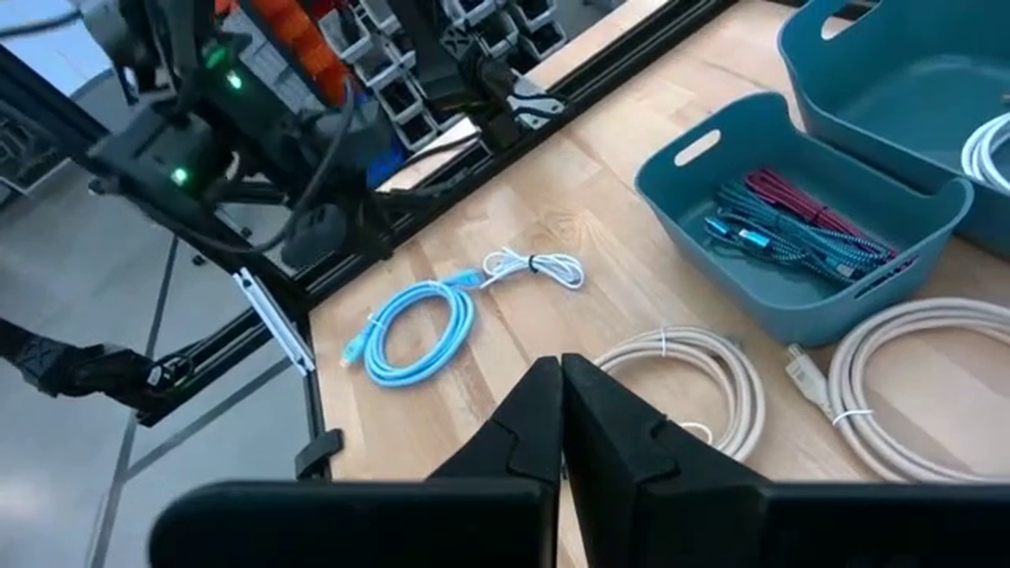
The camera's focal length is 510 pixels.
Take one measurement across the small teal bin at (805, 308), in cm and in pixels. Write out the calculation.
Physical size ≈ 20.8 cm
Opposite edges: (713, 115), (908, 294)
Apparent size = √((908 - 713)² + (294 - 115)²) = 265 px
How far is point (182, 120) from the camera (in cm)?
34.7
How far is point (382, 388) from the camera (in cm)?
55.4
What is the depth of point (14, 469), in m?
2.691
